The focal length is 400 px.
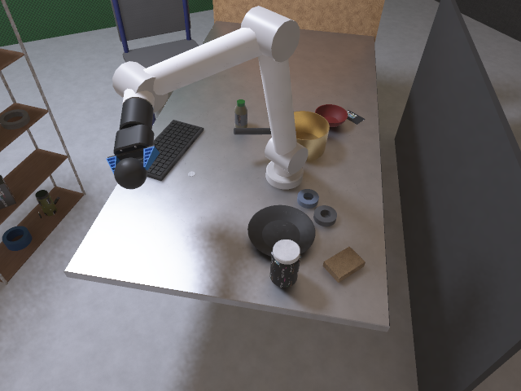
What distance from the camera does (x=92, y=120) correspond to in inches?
102.86

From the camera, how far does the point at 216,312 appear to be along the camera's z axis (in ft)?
5.570

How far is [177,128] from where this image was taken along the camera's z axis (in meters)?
1.489

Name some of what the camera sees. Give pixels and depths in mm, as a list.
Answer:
- bottle (241, 114): 1469 mm

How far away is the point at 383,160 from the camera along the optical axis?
7.904ft

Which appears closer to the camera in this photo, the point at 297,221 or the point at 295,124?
the point at 297,221

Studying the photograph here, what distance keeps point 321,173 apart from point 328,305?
491 millimetres

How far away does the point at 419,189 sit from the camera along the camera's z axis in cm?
184.6

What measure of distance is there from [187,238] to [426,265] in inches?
39.10

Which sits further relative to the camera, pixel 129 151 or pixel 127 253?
pixel 127 253

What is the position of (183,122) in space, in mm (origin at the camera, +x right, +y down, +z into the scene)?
(-291, -275, 1515)

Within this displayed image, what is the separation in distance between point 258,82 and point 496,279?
1.183 metres

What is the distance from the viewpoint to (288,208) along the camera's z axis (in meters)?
1.213

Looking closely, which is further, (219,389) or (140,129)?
(219,389)

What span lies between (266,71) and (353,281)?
0.586 m

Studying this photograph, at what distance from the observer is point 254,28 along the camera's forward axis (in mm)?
890

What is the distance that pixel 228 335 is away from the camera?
1.629 m

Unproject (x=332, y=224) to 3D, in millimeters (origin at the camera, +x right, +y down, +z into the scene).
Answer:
(215, 86, 1198)
